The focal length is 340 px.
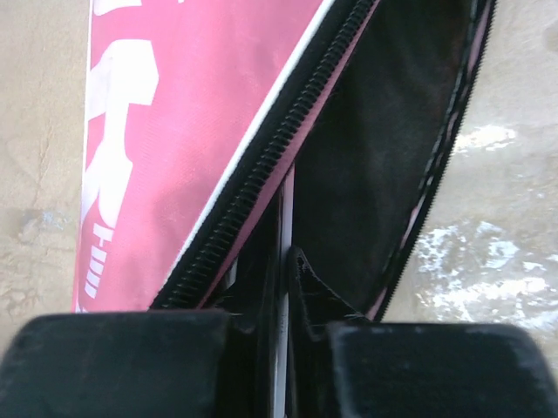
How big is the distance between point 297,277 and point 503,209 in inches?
5.00

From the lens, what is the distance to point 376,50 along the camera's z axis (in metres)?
0.174

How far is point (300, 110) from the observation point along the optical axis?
104 mm

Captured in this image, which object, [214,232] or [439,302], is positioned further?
[439,302]

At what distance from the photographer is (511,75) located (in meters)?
0.166

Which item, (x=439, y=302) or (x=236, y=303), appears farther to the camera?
(x=439, y=302)

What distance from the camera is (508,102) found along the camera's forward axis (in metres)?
0.167

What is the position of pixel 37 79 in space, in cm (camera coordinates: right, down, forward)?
(-16.8, -9.1, 22.9)

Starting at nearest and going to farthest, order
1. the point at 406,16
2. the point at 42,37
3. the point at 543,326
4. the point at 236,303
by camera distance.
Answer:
the point at 543,326, the point at 236,303, the point at 406,16, the point at 42,37

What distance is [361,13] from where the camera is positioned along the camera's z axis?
0.355 ft

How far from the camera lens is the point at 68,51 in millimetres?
222

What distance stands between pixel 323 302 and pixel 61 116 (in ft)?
0.750

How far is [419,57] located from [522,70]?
1.91 inches

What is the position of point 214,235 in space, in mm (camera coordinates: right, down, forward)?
(-20, 6, 94)

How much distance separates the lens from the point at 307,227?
186mm

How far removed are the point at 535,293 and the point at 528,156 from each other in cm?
6.8

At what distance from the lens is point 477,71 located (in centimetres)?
16.9

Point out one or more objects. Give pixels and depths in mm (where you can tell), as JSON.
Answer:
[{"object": "racket", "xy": [286, 205]}, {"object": "zipper", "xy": [261, 173], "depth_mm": 101}, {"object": "bag", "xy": [174, 104]}]
